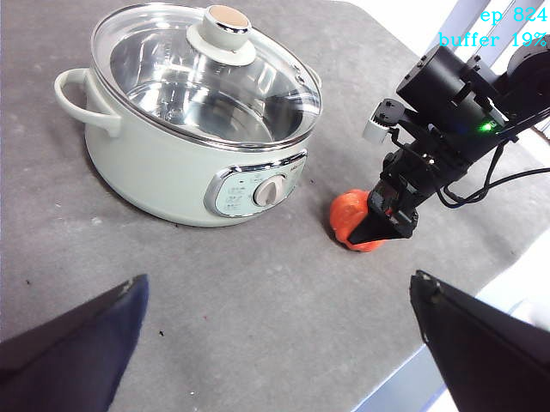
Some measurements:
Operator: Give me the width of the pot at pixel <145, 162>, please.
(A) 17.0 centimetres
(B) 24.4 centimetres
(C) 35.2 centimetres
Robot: (B) 24.4 centimetres
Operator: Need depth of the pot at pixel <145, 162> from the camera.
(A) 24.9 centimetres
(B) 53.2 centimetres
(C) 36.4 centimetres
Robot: (C) 36.4 centimetres
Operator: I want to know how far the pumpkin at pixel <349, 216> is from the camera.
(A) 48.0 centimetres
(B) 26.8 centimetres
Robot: (A) 48.0 centimetres
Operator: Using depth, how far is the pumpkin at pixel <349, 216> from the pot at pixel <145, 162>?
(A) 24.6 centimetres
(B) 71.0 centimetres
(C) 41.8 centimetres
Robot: (A) 24.6 centimetres
